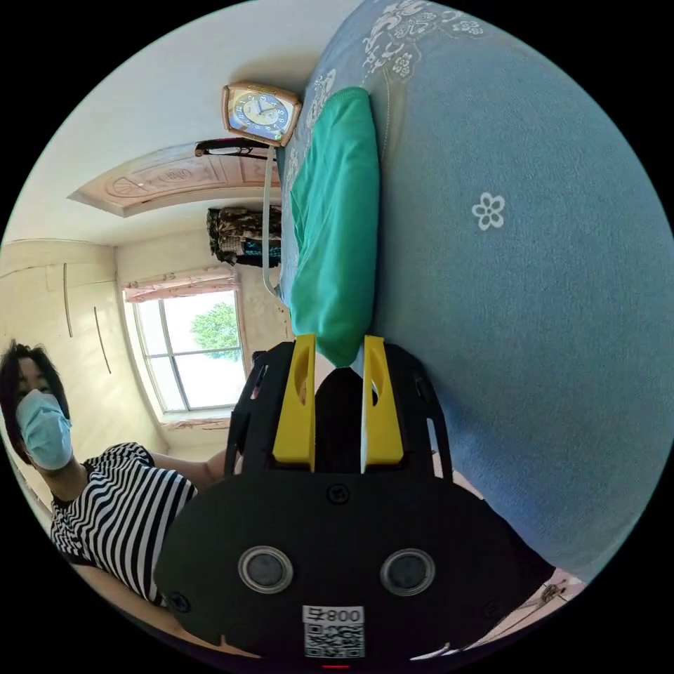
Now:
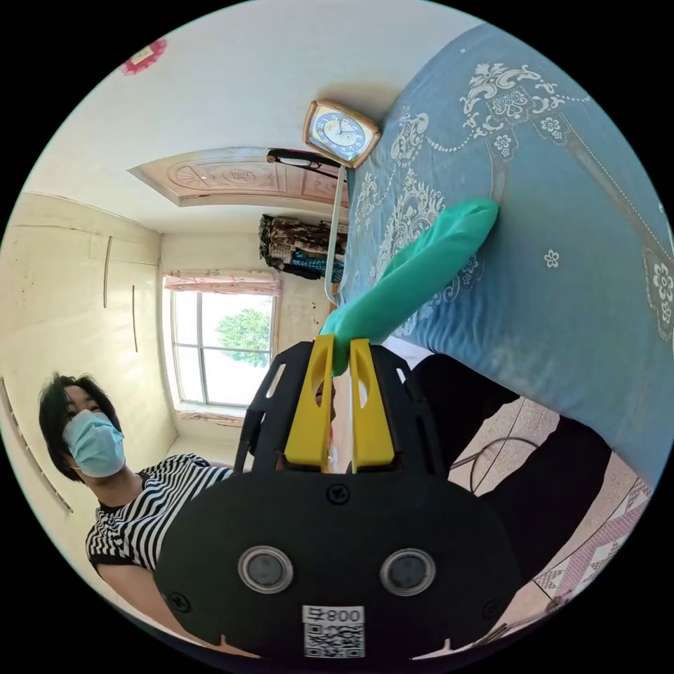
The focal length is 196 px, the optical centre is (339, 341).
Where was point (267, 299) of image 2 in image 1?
[230, 293]
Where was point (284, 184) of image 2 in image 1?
[223, 175]
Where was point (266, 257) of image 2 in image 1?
[217, 252]
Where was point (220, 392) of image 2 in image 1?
[200, 397]
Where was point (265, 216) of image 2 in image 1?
[210, 210]
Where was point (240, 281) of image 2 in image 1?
[197, 281]
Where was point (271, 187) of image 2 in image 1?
[210, 179]
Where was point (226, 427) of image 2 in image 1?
[212, 430]
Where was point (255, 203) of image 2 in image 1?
[199, 198]
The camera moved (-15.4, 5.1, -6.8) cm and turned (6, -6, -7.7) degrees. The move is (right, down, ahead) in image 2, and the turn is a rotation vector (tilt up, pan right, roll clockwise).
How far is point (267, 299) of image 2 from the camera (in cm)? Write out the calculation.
Match in image 1: (230, 293)
Lens distortion: too large to triangulate
Estimated depth ≈ 296.3 cm
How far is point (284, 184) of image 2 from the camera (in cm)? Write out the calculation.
Match in image 1: (223, 175)
Lens distortion: too large to triangulate
Estimated depth ≈ 137.1 cm
